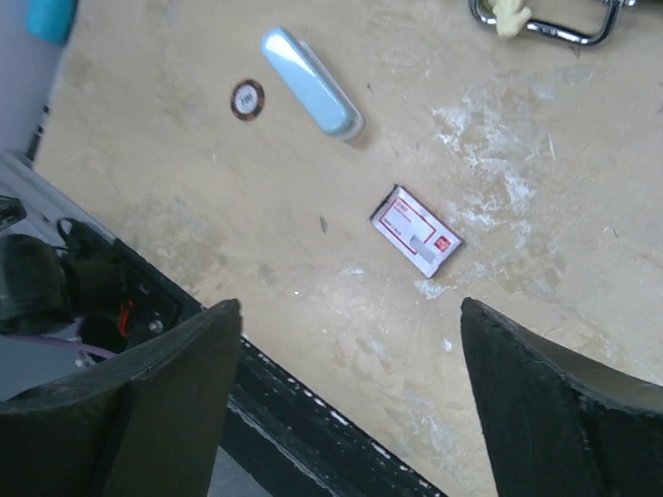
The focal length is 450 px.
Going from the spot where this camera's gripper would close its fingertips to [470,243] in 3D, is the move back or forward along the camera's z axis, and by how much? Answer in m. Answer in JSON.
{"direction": "forward", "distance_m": 0.198}

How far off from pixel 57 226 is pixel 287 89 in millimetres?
364

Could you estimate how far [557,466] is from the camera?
0.083 metres

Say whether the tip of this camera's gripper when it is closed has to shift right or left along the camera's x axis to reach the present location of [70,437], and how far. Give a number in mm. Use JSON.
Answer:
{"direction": "left", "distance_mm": 43}

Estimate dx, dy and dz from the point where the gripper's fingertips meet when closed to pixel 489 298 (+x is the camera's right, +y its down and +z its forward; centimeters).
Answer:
(11.7, 1.0, 19.2)

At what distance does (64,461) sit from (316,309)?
0.350 meters

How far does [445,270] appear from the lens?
1.167ft

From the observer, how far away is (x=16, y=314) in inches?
15.56

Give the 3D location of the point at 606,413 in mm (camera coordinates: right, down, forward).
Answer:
(43, 26, 67)

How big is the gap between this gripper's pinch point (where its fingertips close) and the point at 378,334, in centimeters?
24.3

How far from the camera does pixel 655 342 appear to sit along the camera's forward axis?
0.288 m

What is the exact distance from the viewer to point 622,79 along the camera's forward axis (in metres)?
0.297

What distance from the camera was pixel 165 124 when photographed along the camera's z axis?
1.647 feet

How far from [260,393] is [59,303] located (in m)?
0.203

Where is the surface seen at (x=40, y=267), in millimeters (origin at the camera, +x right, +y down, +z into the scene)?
(-264, 18, 418)

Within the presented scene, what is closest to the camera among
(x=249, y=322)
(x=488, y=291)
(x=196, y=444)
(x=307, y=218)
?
(x=196, y=444)

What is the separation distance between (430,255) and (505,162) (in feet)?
0.295

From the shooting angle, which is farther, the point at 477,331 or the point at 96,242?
the point at 96,242

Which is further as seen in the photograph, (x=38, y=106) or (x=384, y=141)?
(x=38, y=106)

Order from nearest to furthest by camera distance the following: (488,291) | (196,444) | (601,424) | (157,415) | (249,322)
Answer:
(601,424)
(157,415)
(196,444)
(488,291)
(249,322)

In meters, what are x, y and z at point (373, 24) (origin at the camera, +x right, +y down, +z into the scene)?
(0.036, -0.191, 0.383)

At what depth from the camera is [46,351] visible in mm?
592

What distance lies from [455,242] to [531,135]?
0.317ft

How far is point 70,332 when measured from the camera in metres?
0.569

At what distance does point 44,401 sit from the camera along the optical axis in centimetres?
6.9

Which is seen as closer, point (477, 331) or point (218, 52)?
point (477, 331)
